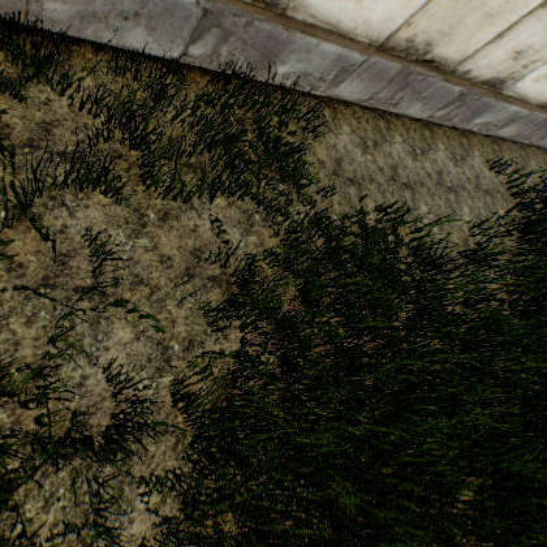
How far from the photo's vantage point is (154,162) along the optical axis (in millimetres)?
2964

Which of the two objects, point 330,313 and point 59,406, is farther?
point 330,313

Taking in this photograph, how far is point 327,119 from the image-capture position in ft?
15.8

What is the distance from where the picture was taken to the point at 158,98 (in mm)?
3375

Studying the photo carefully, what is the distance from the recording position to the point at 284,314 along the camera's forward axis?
3304 millimetres

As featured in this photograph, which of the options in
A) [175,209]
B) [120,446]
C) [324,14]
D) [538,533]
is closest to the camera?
[120,446]

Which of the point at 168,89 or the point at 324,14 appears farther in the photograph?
the point at 324,14

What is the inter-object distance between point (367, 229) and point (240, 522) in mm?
2978

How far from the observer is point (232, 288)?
131 inches

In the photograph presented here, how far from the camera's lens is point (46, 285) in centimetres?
248

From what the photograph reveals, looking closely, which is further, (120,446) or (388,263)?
(388,263)

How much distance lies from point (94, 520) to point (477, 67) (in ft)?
18.6

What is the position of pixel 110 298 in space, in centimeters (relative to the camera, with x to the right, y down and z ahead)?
(-110, 17, 270)

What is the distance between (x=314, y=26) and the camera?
361cm

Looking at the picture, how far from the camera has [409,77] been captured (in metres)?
4.73

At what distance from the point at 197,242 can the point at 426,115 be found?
405 centimetres

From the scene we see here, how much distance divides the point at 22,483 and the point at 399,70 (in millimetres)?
4858

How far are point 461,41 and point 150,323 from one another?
4.20 m

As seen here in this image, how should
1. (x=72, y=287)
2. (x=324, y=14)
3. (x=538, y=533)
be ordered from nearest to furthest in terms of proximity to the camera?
(x=72, y=287) → (x=324, y=14) → (x=538, y=533)

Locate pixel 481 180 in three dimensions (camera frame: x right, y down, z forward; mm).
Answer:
(3102, -1429, 6653)

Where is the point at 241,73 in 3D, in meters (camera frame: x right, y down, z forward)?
(-0.31, -1.85, 3.76)

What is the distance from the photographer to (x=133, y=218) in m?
2.97

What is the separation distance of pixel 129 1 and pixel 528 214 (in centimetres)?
686
